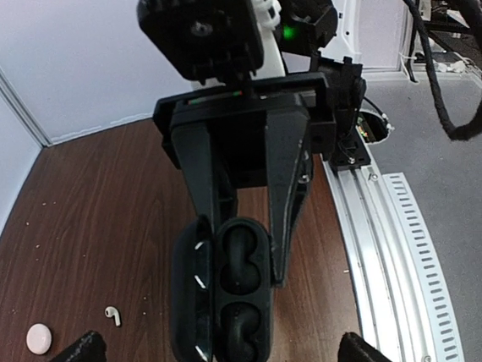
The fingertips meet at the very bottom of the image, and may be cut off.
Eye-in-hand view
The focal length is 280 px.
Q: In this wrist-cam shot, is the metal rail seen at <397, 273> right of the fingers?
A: Yep
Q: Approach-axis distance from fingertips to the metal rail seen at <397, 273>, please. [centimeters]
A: 18.3 centimeters
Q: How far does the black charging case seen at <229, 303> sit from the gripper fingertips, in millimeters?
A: 20 millimeters
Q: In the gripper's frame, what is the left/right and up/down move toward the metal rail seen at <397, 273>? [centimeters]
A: Right by 22.4 centimeters / down by 12.0 centimeters
